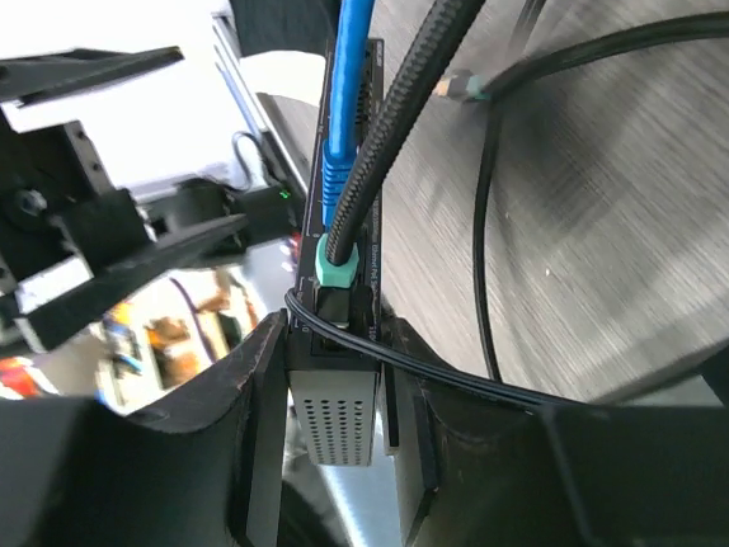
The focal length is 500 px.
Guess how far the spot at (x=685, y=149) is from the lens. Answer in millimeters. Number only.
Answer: 160
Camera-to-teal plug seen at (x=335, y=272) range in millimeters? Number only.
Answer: 125
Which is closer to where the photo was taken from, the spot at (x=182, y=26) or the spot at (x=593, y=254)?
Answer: spot at (x=593, y=254)
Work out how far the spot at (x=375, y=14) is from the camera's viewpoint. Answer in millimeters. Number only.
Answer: 297
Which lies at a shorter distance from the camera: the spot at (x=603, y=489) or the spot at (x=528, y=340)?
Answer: spot at (x=603, y=489)
